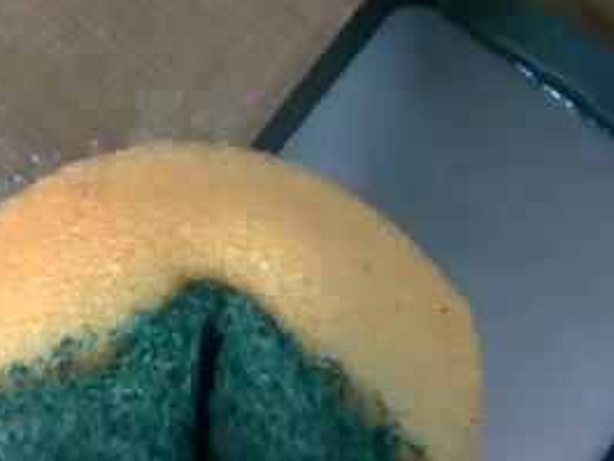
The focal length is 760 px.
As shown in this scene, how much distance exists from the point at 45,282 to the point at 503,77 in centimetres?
27.4

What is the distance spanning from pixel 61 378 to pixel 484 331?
263 millimetres

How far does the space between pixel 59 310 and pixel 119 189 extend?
0.047 feet

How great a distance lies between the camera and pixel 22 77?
306mm

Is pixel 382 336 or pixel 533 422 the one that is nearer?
pixel 382 336

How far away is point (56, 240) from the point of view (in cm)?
7.5

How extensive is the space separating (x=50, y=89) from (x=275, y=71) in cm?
9.6

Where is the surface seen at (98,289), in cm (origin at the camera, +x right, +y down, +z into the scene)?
(-2.1, 0.6, 7.3)

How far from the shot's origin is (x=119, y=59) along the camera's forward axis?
0.31 metres

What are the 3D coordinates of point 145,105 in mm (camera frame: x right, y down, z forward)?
(-68, -52, 310)

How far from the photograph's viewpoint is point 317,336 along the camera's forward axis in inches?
2.95

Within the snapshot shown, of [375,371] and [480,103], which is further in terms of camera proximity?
[480,103]

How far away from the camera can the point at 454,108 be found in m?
0.32

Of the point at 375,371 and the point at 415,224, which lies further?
the point at 415,224

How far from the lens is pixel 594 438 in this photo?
318 millimetres

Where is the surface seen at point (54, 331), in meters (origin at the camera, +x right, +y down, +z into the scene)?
(-0.025, 0.010, 0.072)

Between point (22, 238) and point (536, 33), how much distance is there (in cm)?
26.1

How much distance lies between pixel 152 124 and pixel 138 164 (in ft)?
0.78

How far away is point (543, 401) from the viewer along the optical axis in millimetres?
317

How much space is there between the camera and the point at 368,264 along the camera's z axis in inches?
3.14

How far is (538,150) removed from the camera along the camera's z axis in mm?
319
